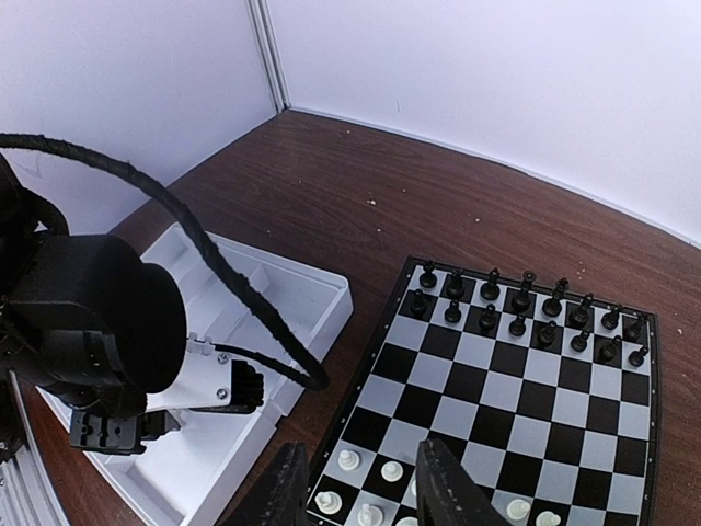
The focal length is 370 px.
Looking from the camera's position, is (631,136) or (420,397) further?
(631,136)

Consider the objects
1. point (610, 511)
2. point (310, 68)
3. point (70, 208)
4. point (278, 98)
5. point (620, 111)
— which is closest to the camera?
point (610, 511)

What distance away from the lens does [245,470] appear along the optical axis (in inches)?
10.47

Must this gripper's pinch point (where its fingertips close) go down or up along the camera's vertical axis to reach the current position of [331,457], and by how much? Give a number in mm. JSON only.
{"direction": "down", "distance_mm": 98}

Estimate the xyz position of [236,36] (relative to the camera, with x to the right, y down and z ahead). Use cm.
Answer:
(-24.4, -45.4, 63.6)

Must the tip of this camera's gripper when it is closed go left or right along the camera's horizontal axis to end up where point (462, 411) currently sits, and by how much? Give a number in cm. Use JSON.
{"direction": "right", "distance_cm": 8.3}

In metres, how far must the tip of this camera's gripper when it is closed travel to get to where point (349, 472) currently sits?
0.190

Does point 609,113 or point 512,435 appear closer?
point 512,435

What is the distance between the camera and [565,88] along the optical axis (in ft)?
1.317

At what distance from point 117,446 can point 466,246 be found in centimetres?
38.7

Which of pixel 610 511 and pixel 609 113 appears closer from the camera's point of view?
pixel 610 511

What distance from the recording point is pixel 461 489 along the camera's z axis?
66mm

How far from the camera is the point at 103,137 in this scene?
510mm

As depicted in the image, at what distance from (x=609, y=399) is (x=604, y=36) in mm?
403

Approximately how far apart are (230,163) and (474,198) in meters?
0.417

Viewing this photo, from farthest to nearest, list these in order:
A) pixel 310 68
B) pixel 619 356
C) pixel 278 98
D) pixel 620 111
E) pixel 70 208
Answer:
1. pixel 278 98
2. pixel 310 68
3. pixel 70 208
4. pixel 620 111
5. pixel 619 356

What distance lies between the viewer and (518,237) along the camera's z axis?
413mm

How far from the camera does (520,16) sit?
0.378 metres

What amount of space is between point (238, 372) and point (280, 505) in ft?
0.598

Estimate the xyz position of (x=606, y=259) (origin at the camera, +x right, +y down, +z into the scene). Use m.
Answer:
(0.295, -0.001, 0.371)

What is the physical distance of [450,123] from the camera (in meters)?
0.564

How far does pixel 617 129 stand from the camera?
385 mm

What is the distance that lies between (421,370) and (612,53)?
0.431 metres

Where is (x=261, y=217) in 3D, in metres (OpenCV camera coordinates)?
(-0.130, -0.059, 0.499)

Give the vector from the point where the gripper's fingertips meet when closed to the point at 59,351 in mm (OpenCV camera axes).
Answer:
(-128, -16, 28)

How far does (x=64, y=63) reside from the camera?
39.9 centimetres

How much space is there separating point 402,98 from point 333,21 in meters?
0.190
